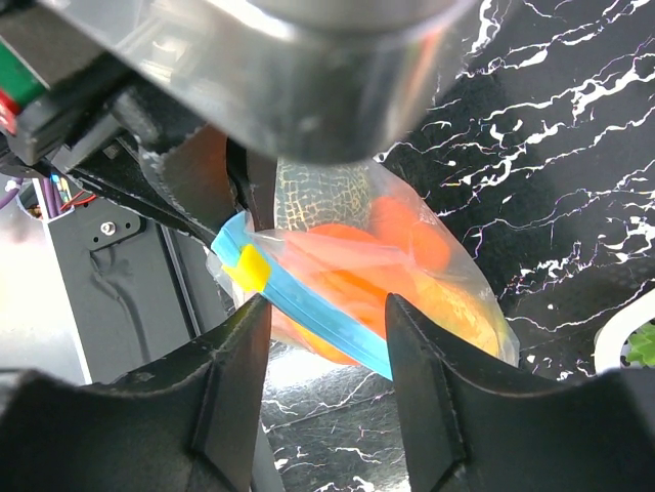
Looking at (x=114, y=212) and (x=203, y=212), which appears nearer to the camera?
(x=203, y=212)

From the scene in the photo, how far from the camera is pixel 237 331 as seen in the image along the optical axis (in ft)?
0.341

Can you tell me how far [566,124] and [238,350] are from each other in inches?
14.84

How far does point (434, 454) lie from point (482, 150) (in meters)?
0.340

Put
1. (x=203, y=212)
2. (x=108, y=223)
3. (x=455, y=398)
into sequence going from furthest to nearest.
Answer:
(x=108, y=223), (x=203, y=212), (x=455, y=398)

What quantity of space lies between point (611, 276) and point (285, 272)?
33.1 cm

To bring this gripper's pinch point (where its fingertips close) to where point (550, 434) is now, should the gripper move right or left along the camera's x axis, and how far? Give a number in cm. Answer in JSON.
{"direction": "right", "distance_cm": 2.6}

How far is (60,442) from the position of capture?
4.0 cm

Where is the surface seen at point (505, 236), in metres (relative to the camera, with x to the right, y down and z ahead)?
(0.157, -0.013, 0.361)

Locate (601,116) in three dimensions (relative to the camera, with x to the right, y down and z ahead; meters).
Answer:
(0.241, -0.120, 0.354)

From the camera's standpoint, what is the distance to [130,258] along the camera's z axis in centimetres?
42.0

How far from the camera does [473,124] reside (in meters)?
0.372

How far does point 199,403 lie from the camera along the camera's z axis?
2.76 inches

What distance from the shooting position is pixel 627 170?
1.141 ft

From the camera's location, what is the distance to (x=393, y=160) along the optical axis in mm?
382

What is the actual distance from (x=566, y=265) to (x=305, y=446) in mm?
291

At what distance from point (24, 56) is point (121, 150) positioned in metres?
0.075

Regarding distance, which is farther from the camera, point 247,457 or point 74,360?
point 74,360

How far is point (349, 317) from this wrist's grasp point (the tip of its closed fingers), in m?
0.012

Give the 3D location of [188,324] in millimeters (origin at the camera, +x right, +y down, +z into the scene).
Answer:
(-146, 76, 409)

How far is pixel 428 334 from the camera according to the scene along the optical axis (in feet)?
0.330

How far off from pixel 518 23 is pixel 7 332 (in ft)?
2.034

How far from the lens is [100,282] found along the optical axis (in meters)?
0.422

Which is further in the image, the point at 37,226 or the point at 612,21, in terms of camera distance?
the point at 37,226

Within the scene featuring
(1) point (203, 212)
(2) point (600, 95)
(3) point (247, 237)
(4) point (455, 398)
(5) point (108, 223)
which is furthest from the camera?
(5) point (108, 223)

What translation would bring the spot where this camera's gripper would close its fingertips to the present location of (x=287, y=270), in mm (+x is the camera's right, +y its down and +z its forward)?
(-14, -12, -8)

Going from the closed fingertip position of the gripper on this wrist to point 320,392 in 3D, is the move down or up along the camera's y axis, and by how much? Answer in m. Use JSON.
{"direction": "down", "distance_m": 0.115}
